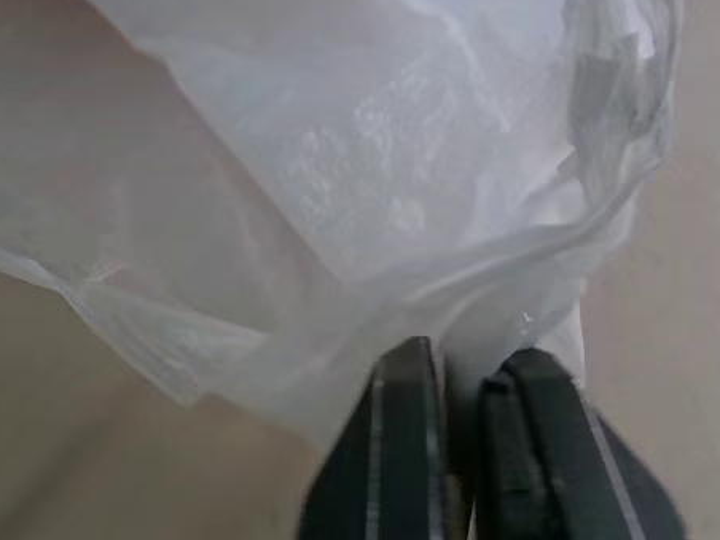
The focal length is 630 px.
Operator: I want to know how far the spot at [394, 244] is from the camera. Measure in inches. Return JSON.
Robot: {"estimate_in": 4.4}
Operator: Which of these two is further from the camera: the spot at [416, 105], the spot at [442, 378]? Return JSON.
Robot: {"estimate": "spot at [416, 105]"}
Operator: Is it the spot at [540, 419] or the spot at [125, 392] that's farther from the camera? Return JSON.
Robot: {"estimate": "spot at [125, 392]"}
